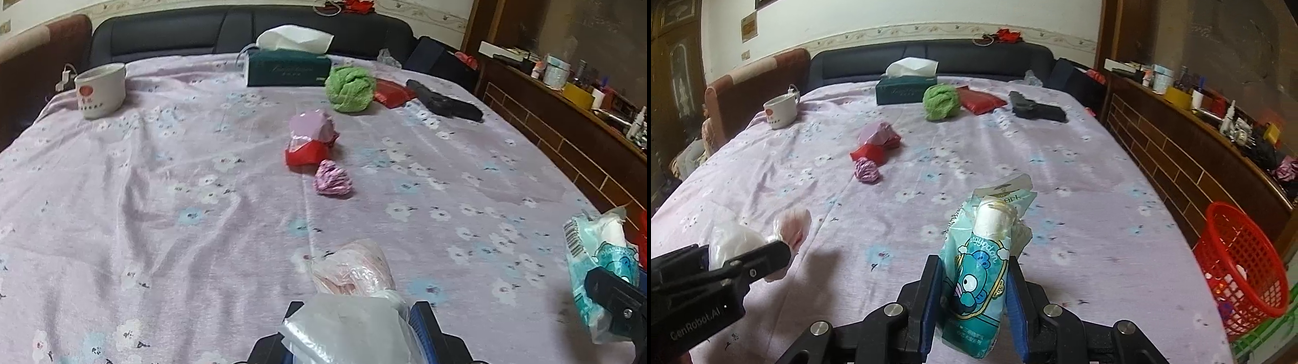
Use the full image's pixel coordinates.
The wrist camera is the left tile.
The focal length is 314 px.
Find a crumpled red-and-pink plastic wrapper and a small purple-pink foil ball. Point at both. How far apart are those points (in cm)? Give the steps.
Crumpled red-and-pink plastic wrapper: at (312, 140), depth ~ 28.3 cm
Small purple-pink foil ball: at (333, 180), depth ~ 25.7 cm
Offset across the image ~ 4.8 cm
Depth offset = 28.3 - 25.7 = 2.6 cm
Straight-line distance = sqrt(offset across the image**2 + depth offset**2) = sqrt(4.8**2 + 2.6**2) = 5.5 cm
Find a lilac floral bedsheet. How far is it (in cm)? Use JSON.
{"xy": [133, 207], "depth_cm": 20.5}
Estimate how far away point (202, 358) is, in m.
0.139
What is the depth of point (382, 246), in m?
0.234
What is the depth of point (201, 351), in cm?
14.1
